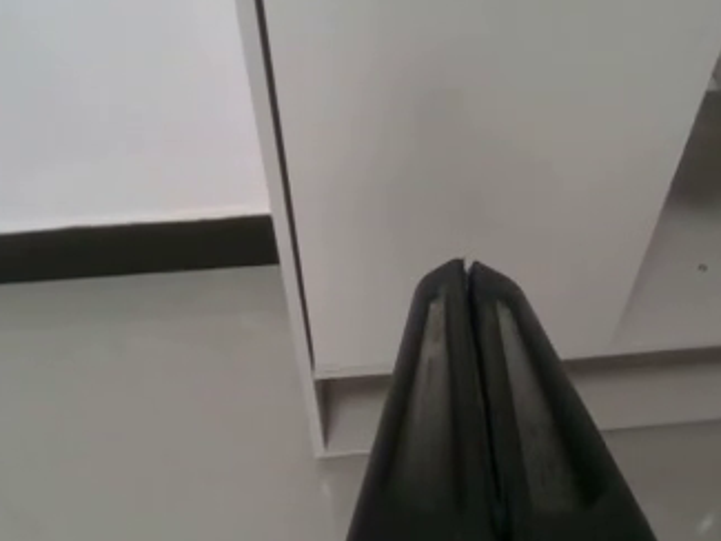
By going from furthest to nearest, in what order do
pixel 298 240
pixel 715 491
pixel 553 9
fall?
1. pixel 715 491
2. pixel 298 240
3. pixel 553 9

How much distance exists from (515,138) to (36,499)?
0.471 meters

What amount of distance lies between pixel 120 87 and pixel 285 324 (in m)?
0.247

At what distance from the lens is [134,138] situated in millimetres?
632

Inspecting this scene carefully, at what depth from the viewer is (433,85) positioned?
1.162 ft

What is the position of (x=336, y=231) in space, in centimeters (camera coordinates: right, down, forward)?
(-1.3, -2.2, 41.6)

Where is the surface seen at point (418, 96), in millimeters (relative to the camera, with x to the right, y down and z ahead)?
(29, -84, 359)

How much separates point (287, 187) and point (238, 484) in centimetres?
30.0

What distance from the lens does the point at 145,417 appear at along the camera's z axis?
2.066ft

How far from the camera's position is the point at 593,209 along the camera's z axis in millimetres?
417

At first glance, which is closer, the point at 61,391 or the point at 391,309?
the point at 391,309

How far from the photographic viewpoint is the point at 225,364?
66.1 cm

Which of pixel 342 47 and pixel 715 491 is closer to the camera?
pixel 342 47

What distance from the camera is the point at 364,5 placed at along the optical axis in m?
0.325

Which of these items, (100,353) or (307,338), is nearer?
(307,338)

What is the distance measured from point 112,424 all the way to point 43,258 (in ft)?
0.588

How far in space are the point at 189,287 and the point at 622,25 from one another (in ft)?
1.617

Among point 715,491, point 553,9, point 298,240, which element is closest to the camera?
point 553,9

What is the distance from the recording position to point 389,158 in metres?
0.383

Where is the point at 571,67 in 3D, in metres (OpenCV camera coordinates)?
(0.102, -0.098, 0.351)

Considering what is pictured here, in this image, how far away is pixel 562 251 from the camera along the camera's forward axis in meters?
0.441

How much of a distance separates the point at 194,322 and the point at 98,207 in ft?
0.437

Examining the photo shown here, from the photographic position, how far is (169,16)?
56.5cm
